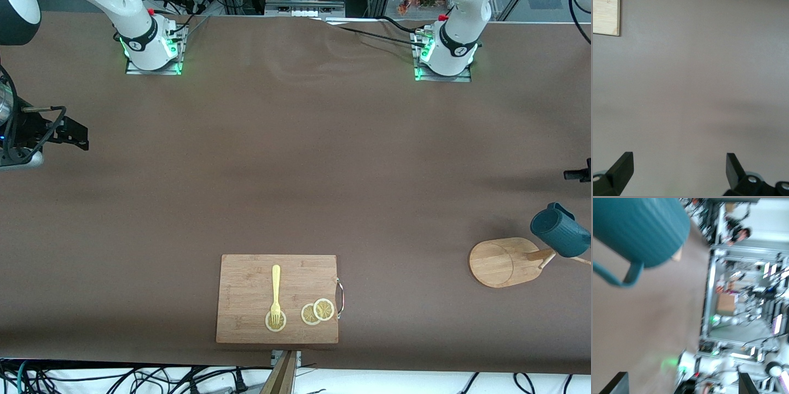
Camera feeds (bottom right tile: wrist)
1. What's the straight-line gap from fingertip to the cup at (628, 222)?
13.2 cm
